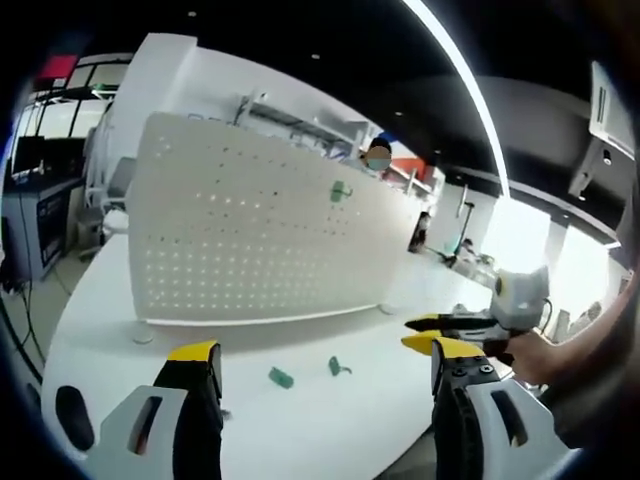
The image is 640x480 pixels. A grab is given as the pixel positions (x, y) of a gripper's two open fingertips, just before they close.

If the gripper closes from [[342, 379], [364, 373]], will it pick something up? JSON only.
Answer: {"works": false, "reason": "misses"}

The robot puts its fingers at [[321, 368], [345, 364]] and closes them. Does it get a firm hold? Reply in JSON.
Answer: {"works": true}

